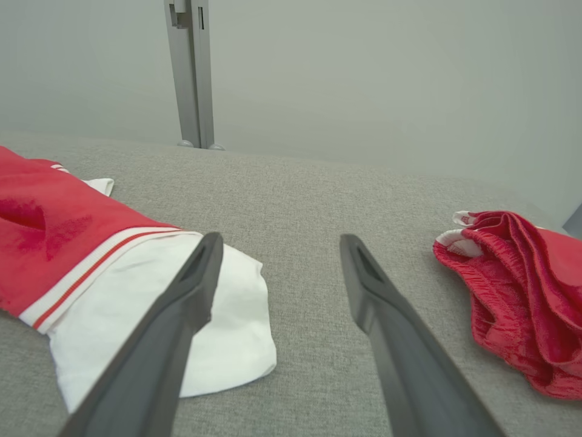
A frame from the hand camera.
Does the point at x=356, y=305 or the point at x=530, y=34 sit farther from the camera? Reply in plain English. The point at x=530, y=34 is farther.
Work out how far the point at x=553, y=166 is from the camera's viewpoint. Reply in plain English. Its depth is about 0.716 metres.
For this image, determine the depth of the point at x=68, y=144. Reply in plain English. Its depth is about 0.349 metres.
Which lies at the greater depth: the point at x=126, y=326 or the point at x=10, y=77? Reply in plain English. The point at x=10, y=77, I'd say.
For this image, is the point at x=283, y=269 less than 0.1 metres away from the camera? No
